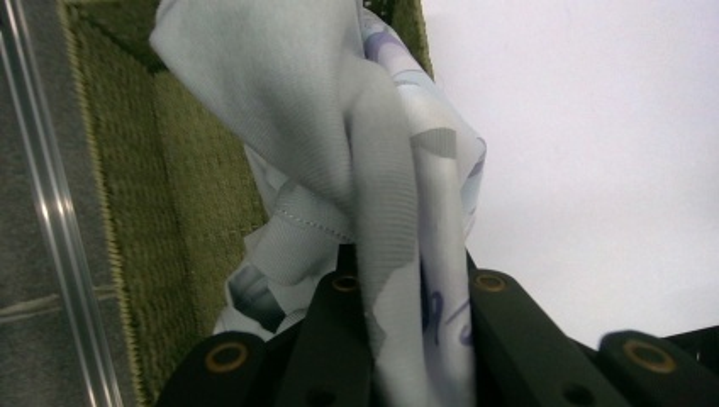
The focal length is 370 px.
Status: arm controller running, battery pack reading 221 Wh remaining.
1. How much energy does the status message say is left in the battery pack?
The status message says 221 Wh is left.
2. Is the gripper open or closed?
The gripper is closed on the fabric.
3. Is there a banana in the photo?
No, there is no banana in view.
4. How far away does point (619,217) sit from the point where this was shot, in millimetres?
Depth: 403 mm.
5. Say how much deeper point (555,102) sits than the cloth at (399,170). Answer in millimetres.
Point (555,102) is 325 mm farther back.
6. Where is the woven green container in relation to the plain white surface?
To the left of it
